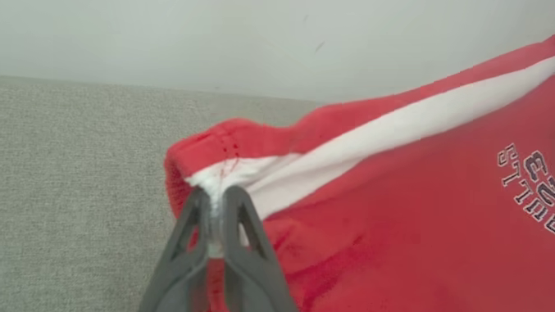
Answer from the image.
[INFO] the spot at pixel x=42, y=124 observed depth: 24.7 cm.
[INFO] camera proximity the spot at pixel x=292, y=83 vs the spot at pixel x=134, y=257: The spot at pixel x=134, y=257.
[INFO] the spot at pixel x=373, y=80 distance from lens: 59.0 cm.
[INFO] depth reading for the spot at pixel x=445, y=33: 58.6 cm.
